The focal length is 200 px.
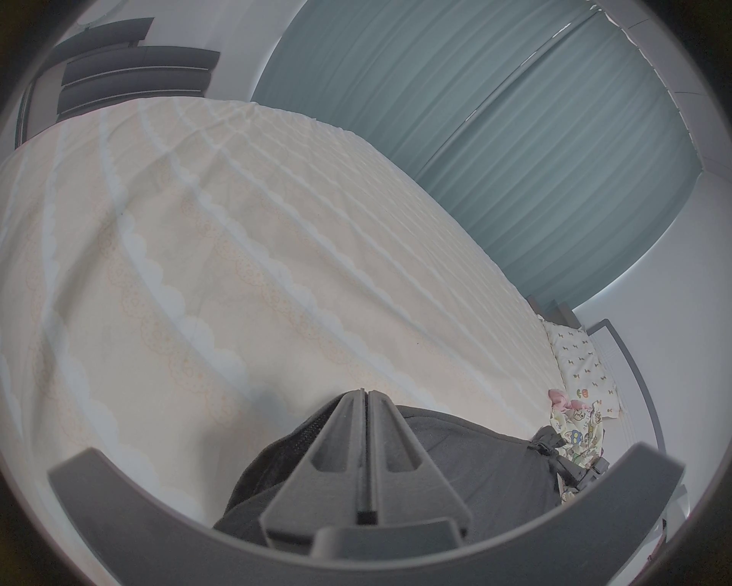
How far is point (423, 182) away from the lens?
3.960ft

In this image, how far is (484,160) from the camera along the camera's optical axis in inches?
38.91

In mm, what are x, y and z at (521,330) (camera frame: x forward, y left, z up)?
(563, -534, -127)

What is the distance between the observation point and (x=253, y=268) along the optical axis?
0.143 metres

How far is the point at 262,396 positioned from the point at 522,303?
3.970ft

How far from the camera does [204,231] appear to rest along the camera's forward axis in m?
0.131

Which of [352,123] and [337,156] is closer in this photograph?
[337,156]

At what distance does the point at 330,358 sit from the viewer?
0.464 ft

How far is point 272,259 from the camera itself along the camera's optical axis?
0.159 metres

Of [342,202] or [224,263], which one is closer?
[224,263]

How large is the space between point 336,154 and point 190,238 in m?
0.468

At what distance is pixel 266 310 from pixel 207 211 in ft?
0.369

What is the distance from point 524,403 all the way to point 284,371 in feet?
1.429

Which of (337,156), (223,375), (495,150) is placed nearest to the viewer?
(223,375)

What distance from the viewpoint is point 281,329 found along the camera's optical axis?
13.1 cm

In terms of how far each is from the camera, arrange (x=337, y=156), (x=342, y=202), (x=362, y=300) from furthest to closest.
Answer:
(x=337, y=156) > (x=342, y=202) > (x=362, y=300)

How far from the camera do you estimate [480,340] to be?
0.310m

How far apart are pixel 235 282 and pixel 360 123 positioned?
5.061 ft

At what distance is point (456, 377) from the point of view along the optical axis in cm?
21.2

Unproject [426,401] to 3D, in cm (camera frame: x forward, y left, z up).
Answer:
(16.8, -5.8, -10.2)

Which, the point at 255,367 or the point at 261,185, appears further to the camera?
the point at 261,185

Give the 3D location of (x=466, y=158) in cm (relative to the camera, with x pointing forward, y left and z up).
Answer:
(102.6, -64.1, 85.3)

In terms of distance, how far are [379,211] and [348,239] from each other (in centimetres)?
15.9
